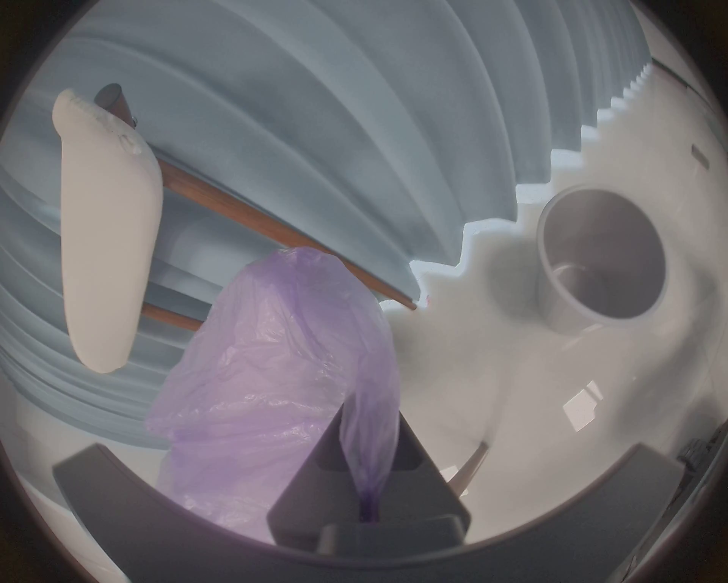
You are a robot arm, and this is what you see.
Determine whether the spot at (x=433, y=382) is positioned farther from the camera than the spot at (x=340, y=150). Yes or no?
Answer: yes
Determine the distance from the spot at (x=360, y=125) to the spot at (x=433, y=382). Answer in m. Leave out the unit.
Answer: 0.547
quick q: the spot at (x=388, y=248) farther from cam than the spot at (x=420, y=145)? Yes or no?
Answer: yes
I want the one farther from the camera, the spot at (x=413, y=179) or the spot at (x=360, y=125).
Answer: spot at (x=413, y=179)
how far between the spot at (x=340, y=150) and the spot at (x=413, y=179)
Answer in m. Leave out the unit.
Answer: 0.123
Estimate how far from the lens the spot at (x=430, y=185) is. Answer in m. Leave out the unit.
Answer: 0.322
